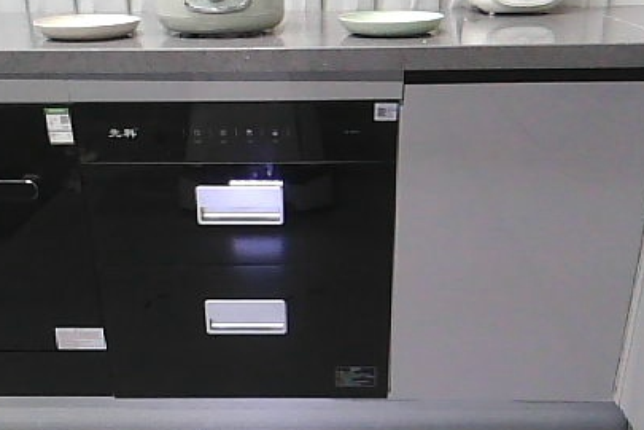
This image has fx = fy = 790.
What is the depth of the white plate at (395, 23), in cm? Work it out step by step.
Physical size ≈ 16.9 cm
Edge pixels: (344, 23), (438, 23)
Apparent size = 438 - 344 = 94 px
Distance from the camera = focal length · physical size / apparent size = 790 · 16.9 / 94 = 142.0 cm
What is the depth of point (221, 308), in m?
1.58
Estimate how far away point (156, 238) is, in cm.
151.9
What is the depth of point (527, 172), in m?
1.43
